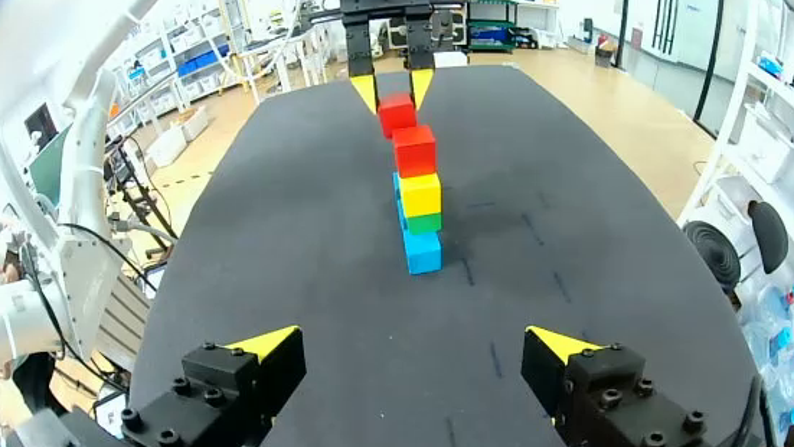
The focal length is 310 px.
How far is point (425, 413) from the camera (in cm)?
19.3
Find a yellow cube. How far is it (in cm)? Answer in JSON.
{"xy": [420, 191], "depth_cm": 23.4}
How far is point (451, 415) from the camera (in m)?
0.191
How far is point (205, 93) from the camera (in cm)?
323.9
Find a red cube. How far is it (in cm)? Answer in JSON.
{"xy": [412, 142], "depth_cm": 22.1}
